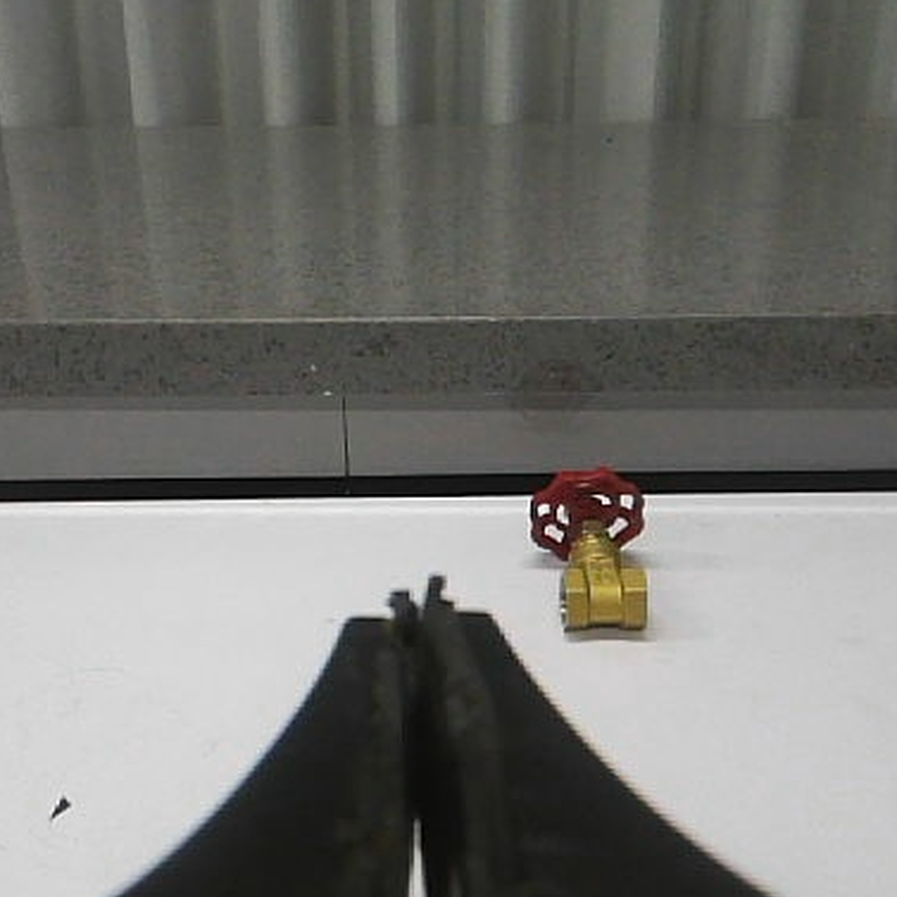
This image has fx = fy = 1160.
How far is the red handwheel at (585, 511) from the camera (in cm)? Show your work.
Actual size: about 4.8 cm
Edges: (532, 518), (640, 505)
Size in pixels = sqrt((640 - 532)^2 + (518 - 505)^2) = 109 px
Depth = focal length * actual size / size in pixels = 1160 * 4.8 / 109 = 51.1 cm
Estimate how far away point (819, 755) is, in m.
0.41
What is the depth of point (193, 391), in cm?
58.1
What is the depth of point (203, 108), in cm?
114.5
